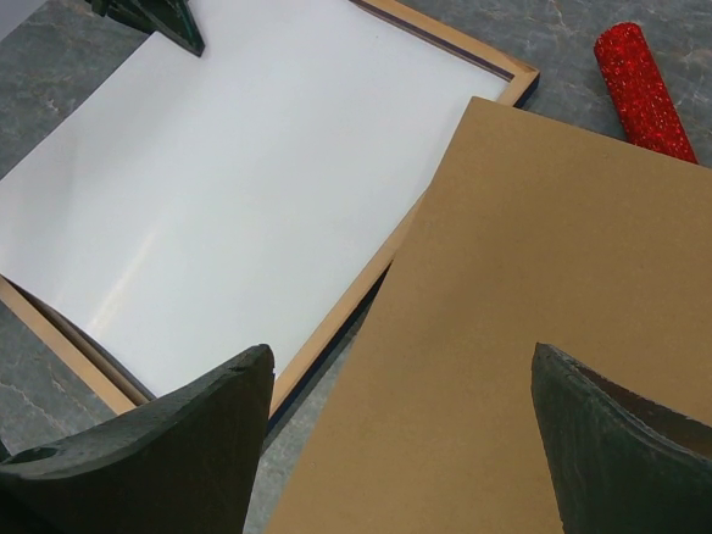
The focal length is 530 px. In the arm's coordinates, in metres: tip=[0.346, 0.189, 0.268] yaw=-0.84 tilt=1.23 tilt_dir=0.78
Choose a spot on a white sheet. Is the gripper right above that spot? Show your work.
White sheet: at (189, 220)
Spot straight below the gripper: (450, 429)
Offset right in the image ≈ -0.233 m
Offset up in the image ≈ 0.191 m
Image right, in the arm's axes = (cos(yaw), sin(yaw)) = (cos(-0.84), sin(-0.84)) = (0.667, -0.745)
Image up, in the arm's axes = (-sin(yaw), cos(yaw)) = (0.745, 0.667)
Move = offset right · image right + offset up · image up = -0.233 · (0.667, -0.745) + 0.191 · (0.745, 0.667) = (-0.013, 0.301) m
Target = tip + move = (0.346, 0.189) + (-0.013, 0.301) = (0.333, 0.490) m
Distance to move = √((-0.013)² + 0.301²) = 0.301 m
Lined up (within 0.02 m)? 0.301 ≥ 0.02, so no
